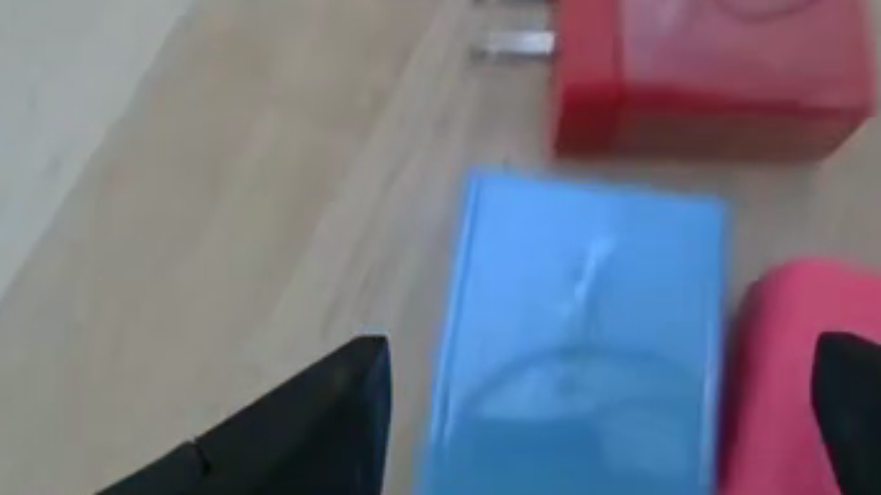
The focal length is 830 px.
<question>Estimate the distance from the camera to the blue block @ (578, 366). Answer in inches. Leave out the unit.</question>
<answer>5.2</answer>
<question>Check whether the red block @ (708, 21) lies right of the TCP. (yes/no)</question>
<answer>yes</answer>
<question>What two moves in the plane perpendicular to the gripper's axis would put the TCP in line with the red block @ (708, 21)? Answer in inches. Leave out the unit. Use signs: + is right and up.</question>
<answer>1.0, 1.5</answer>
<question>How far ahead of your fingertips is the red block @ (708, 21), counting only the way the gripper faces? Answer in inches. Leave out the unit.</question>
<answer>2.4</answer>
